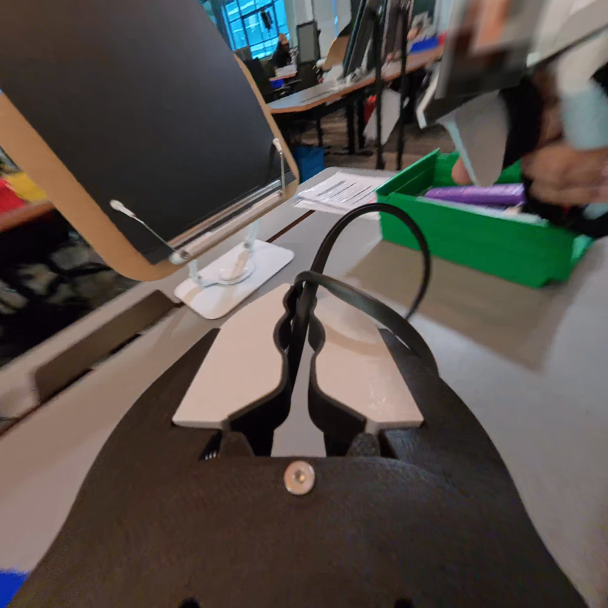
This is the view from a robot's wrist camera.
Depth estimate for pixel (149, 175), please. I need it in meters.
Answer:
0.330 meters
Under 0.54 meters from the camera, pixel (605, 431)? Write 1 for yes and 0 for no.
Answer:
1
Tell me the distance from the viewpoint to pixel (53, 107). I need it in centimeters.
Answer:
28.2 centimeters
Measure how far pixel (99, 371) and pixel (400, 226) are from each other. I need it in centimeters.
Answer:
57.4 centimeters
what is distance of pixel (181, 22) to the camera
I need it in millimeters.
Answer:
355 millimeters
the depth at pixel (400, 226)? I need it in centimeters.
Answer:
46.5 centimeters
